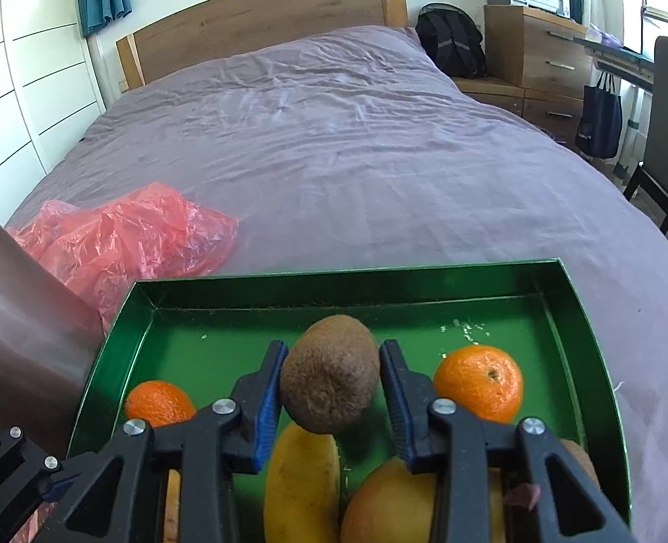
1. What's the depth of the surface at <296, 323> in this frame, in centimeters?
19 cm
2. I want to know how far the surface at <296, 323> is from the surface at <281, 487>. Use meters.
0.10 m
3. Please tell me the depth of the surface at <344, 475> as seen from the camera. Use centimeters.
12 cm
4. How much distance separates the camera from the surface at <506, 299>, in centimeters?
18 cm
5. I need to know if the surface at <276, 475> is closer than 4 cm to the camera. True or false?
false
